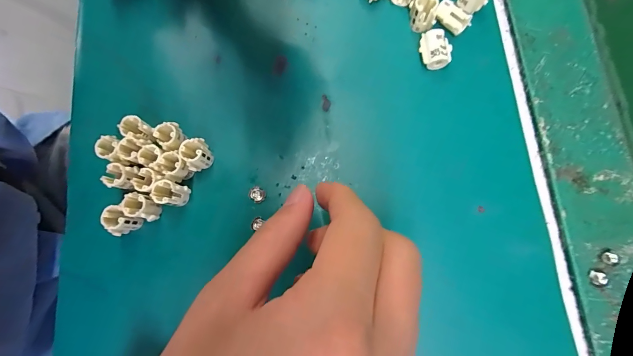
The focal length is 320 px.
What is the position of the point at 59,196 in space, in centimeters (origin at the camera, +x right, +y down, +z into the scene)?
(-29.6, 2.1, 37.0)

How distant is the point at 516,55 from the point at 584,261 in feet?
0.445

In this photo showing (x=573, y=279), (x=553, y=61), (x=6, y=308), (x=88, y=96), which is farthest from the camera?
(x=6, y=308)

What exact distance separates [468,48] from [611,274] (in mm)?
161

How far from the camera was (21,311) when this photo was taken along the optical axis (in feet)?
0.929

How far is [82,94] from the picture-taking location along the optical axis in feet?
0.766

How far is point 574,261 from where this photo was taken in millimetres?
186

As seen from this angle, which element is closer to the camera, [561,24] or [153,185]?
[153,185]

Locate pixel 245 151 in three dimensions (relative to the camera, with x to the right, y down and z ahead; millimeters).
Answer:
(-54, -20, 246)

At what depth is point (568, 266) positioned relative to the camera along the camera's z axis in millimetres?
187

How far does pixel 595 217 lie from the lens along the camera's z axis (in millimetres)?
189

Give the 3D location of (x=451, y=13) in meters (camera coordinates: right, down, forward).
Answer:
(0.089, -0.108, 0.212)

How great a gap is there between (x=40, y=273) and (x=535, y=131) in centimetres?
44.8

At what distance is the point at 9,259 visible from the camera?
0.257 meters

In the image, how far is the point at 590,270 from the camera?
18.2cm

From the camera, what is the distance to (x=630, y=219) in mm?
188

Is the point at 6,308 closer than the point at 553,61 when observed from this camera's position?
No

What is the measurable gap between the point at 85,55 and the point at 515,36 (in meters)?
0.301

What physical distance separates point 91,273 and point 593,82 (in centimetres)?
35.4

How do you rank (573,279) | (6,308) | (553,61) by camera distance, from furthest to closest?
(6,308)
(553,61)
(573,279)

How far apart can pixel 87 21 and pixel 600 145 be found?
13.80 inches

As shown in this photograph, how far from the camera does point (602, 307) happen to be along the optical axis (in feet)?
0.586
